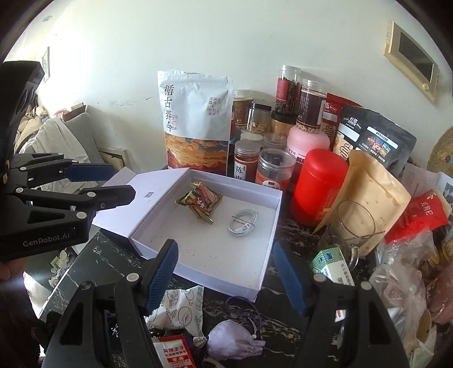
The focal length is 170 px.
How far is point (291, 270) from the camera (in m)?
0.080
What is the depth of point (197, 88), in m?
0.313
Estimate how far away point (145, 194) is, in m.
0.358
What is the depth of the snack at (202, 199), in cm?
36.3
